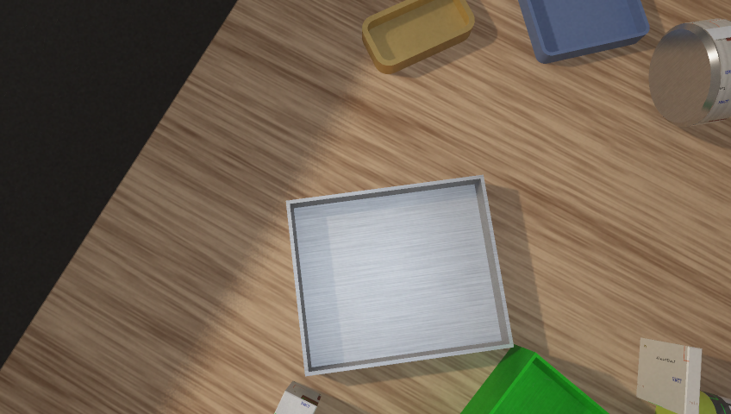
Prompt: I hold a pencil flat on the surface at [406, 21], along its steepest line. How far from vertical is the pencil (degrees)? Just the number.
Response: 90

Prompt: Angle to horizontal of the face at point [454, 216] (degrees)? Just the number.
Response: 0

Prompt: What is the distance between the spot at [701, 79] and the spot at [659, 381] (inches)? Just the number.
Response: 9

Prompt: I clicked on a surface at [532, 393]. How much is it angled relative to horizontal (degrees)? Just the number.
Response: 0

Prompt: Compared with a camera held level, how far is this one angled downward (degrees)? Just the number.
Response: 81

